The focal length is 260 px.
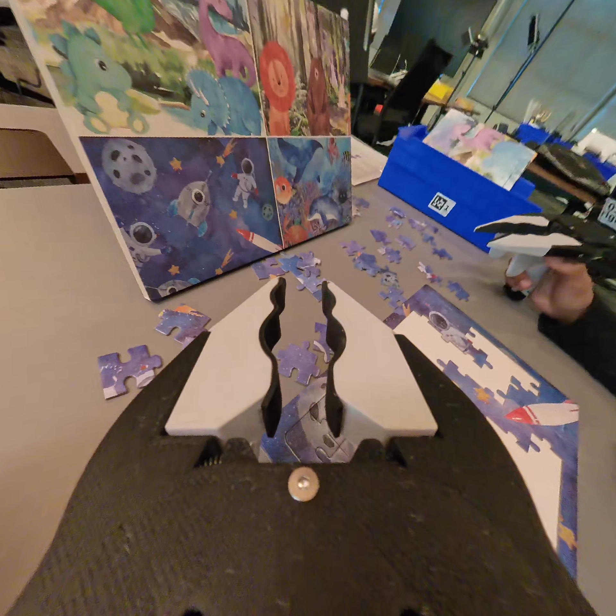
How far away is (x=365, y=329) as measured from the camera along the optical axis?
0.318 ft

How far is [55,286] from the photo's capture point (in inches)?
7.60

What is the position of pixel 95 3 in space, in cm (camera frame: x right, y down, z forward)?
(-12.0, -17.1, 14.5)

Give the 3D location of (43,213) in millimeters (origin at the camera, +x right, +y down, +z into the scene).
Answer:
(-237, -85, 231)

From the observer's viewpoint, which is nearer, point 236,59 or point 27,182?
point 236,59

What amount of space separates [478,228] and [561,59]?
7112 millimetres

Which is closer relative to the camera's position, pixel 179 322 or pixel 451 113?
pixel 179 322

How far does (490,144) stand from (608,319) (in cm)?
46.3

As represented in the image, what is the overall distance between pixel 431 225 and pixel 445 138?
25.4 centimetres

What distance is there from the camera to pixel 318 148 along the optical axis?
30.7cm

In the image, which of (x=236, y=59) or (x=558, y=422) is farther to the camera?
(x=558, y=422)

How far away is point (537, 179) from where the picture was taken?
1305 mm

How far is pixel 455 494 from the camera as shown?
0.049 meters

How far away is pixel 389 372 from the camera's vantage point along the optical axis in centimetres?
7.9

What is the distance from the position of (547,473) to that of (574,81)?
23.688 feet

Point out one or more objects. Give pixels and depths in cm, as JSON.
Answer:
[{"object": "blue bin", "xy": [433, 180], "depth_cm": 48.8}, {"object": "propped picture board", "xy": [186, 206], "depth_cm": 20.8}, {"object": "grey table", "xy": [66, 266], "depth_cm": 20.6}]

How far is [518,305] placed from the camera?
40.8 centimetres

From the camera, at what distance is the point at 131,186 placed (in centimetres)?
17.7
